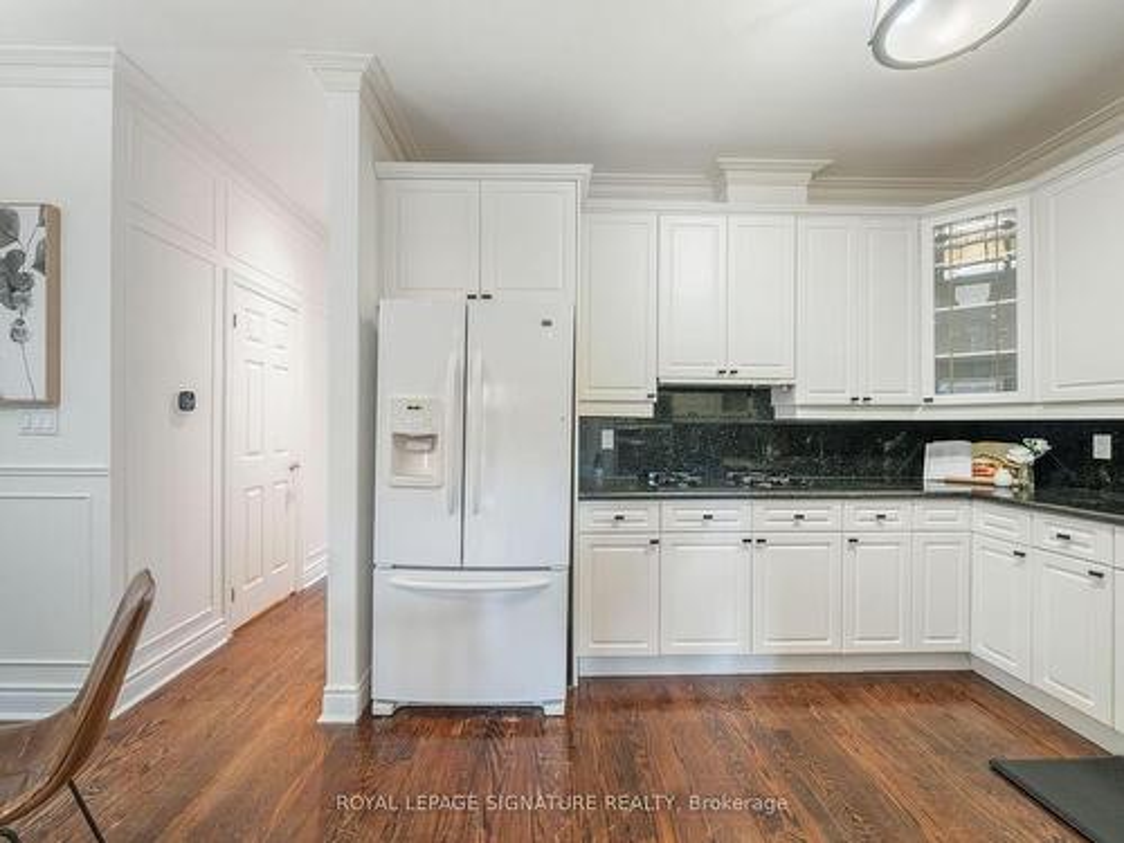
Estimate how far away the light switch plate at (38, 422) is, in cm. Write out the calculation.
Edges: (17, 423), (58, 423)
Real span ≈ 17.0 cm
Apparent span = 58 - 17 = 41 px
Focal length ≈ 560 px
Depth = focal length × real span / apparent span = 560 × 17.0 / 41 = 232.2 cm
